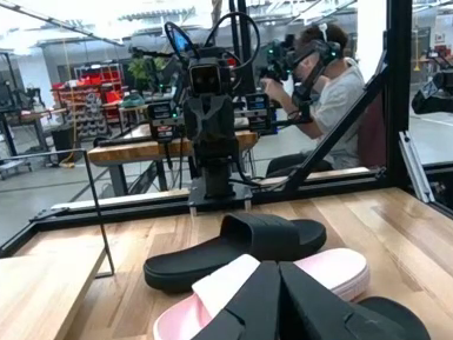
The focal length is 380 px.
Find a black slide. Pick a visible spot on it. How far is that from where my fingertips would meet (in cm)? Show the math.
Where the fingertips would meet: pixel (283, 282), depth: about 11.0 cm
Black slide: pixel (275, 239), depth: about 50.5 cm
Forward = object depth - fingertip depth = 50.5 - 11.0 = 39.5 cm
Right of the fingertips: about 2.6 cm
Down from the fingertips: about 1.3 cm
Distance = sqrt(forward^2 + right^2 + down^2) = sqrt(39.5^2 + 2.6^2 + 1.3^2) = 39.6 cm
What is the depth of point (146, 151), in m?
1.790
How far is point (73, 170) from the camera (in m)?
5.355
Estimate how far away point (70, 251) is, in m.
0.527
